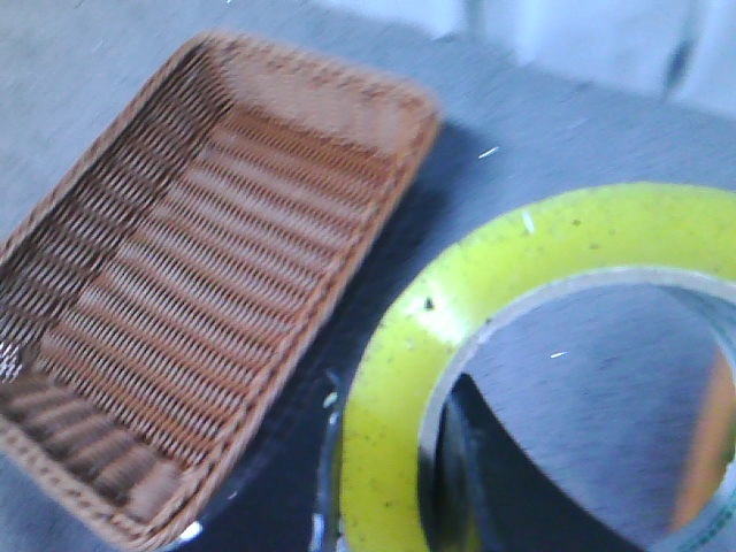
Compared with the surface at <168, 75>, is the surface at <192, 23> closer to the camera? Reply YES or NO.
NO
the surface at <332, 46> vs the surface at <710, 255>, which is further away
The surface at <332, 46>
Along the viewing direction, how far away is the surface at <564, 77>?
Around 44.9 centimetres
